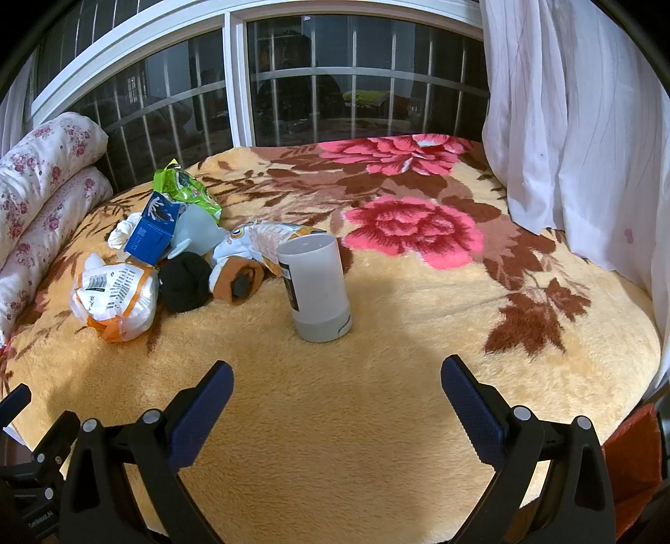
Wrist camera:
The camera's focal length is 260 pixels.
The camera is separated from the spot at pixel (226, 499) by 10.6 cm.
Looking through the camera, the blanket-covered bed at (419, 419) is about 14.7 cm away.
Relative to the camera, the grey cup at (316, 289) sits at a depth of 18.6 cm.
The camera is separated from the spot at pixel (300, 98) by 56.1 cm.
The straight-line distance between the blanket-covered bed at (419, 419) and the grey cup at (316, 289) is 11.5 cm.
